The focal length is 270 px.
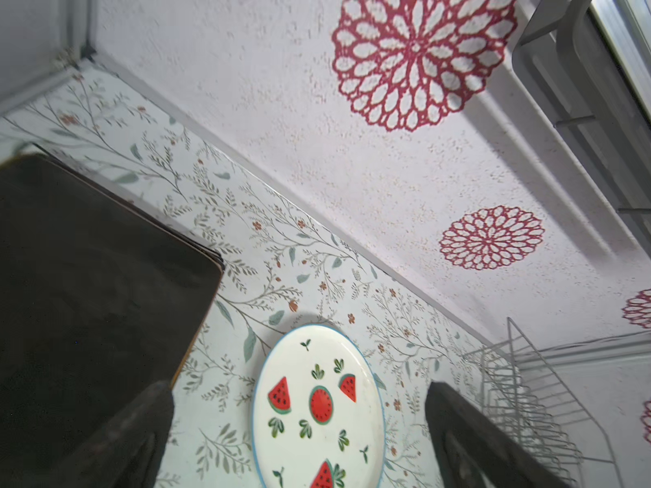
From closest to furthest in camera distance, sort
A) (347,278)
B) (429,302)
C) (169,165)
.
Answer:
(169,165) < (347,278) < (429,302)

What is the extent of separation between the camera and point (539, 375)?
0.820m

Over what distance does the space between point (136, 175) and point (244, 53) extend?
217 millimetres

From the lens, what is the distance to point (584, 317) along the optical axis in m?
0.693

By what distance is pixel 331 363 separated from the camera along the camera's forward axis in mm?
395

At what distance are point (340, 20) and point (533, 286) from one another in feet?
2.073

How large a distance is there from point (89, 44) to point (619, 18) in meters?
0.645

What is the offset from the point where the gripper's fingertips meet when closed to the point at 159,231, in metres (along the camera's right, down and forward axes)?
(-0.164, -0.062, 0.176)

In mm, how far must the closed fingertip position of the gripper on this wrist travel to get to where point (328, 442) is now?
315

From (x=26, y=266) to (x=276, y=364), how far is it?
257 millimetres

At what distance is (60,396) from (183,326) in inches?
3.64

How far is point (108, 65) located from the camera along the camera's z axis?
0.380 metres

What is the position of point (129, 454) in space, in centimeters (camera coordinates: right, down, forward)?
(-5.1, 5.2, 6.8)

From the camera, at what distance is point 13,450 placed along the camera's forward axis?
0.514 ft

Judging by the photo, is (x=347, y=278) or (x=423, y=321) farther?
(x=423, y=321)

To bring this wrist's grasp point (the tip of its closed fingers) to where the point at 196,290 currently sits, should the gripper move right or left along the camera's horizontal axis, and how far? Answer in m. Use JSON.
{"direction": "left", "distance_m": 0.122}

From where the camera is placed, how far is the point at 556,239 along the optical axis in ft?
1.788

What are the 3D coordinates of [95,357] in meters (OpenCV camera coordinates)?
(-0.182, 0.084, 0.200)

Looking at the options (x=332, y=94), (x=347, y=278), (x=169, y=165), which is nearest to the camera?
(x=169, y=165)

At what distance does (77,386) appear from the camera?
0.187m

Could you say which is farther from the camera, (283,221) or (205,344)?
(283,221)

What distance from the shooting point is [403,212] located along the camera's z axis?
547mm

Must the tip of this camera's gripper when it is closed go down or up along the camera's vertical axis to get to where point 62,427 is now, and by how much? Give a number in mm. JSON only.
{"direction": "down", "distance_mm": 70}

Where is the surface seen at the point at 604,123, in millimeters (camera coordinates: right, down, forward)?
(250, -102, 273)

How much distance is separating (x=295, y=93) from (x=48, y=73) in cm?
34.6

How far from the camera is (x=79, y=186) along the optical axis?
239mm
